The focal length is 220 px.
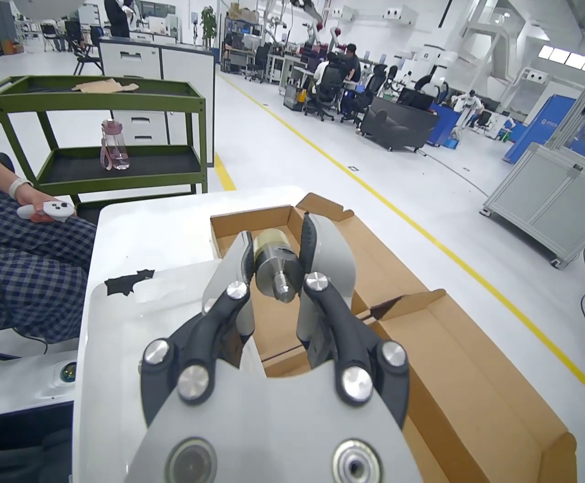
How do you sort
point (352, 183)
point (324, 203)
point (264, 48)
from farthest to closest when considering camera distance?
point (264, 48) > point (352, 183) > point (324, 203)

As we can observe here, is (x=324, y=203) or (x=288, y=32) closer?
(x=324, y=203)

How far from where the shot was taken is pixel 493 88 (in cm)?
539.8

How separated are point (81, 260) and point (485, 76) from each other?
841.7 centimetres

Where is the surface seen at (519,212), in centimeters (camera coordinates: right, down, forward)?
(262.4, -23.6, 221.0)

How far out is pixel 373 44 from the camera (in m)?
5.68

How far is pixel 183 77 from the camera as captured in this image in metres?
1.49

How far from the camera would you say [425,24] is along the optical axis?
471.4cm

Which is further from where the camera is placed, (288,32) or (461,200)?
(288,32)

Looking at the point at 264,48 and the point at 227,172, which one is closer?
the point at 227,172

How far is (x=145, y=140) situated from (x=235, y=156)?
84.8cm

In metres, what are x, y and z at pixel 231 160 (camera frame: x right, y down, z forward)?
(-0.534, -0.752, 2.243)

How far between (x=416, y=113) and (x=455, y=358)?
4.11 metres

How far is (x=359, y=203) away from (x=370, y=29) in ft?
21.96

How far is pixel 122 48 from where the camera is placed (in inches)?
48.82

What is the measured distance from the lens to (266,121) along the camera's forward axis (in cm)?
348.0

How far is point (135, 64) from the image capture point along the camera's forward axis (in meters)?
1.32

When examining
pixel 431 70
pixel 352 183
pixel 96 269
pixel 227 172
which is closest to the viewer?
pixel 96 269

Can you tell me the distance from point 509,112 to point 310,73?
6.14 m

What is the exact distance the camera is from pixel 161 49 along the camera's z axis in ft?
4.39

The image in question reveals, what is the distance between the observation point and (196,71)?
150.3 cm

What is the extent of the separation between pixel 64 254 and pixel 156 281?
0.46 m

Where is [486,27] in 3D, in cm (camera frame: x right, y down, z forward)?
(456.9, -462.0, 416.8)
